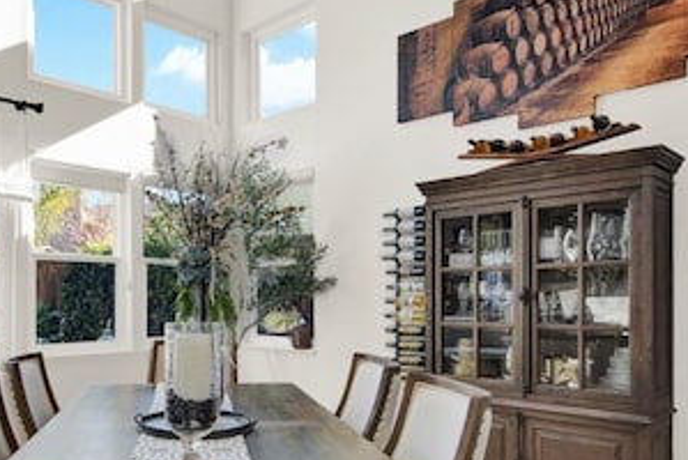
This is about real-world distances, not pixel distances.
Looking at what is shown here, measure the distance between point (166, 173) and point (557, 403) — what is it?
345cm

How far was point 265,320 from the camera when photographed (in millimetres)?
5621

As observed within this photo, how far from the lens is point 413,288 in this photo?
14.0ft

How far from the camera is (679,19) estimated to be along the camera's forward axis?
3.69 meters

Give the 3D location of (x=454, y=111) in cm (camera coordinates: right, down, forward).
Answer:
(63, -72, 440)

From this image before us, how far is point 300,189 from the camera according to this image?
18.4 feet

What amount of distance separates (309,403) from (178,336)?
0.97 m

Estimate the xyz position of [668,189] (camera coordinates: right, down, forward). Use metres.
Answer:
(1.49, -0.16, 3.53)

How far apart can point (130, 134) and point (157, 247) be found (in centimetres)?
95

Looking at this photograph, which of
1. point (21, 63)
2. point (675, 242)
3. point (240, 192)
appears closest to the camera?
point (675, 242)

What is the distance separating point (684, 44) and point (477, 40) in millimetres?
1097

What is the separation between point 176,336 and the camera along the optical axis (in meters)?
1.61

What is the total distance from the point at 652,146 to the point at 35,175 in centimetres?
375

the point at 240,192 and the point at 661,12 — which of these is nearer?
the point at 661,12

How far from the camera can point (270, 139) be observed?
583cm

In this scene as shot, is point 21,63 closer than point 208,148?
Yes

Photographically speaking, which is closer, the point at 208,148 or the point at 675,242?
the point at 675,242

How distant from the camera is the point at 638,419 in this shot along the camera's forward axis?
126 inches

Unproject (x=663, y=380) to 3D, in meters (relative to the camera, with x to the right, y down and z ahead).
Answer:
(1.46, 0.74, 3.39)

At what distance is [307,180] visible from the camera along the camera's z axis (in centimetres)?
550

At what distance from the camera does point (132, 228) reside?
5.05 m

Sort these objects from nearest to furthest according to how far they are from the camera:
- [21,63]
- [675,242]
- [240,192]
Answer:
[675,242]
[21,63]
[240,192]

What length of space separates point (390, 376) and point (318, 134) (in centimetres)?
301
